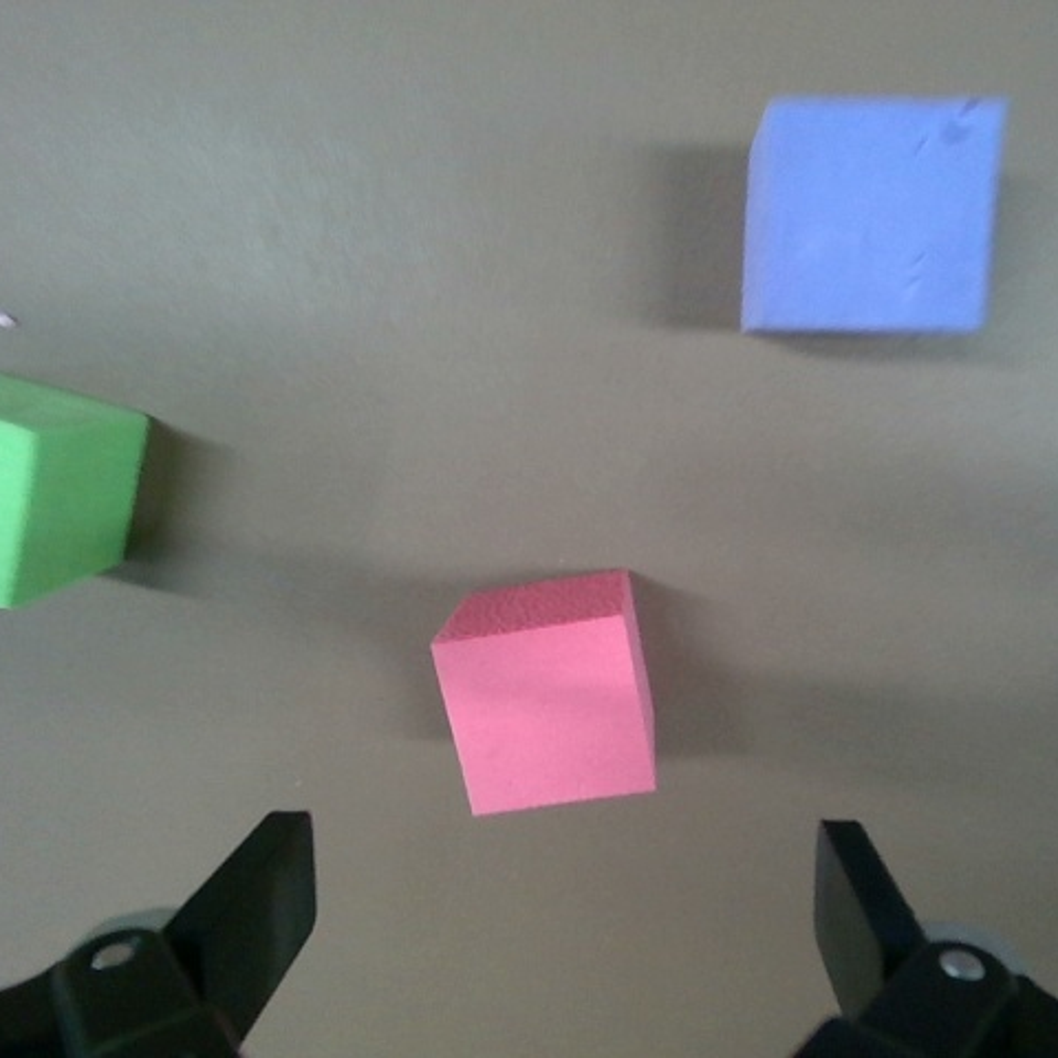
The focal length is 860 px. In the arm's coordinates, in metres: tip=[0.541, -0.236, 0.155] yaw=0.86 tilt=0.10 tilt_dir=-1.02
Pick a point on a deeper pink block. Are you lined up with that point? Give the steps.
Deeper pink block: at (541, 673)
Going straight down, the gripper lands at: (596, 679)
Offset right in the picture: about -0.018 m
Offset up in the picture: about 0.002 m
Picture right, in the arm's axes = (cos(yaw), sin(yaw)) = (cos(0.86), sin(0.86)) = (0.652, 0.758)
Picture up, in the arm's axes = (-sin(yaw), cos(yaw)) = (-0.758, 0.652)
Move = offset right * picture right + offset up * picture up = -0.018 * (0.652, 0.758) + 0.002 * (-0.758, 0.652) = (-0.013, -0.012) m
Target = tip + move = (0.541, -0.236) + (-0.013, -0.012) = (0.528, -0.248) m
Length of the move = sqrt((-0.013)^2 + (-0.012)^2) = 0.018 m
Lined up (within 0.02 m)? 0.018 < 0.02, so yes
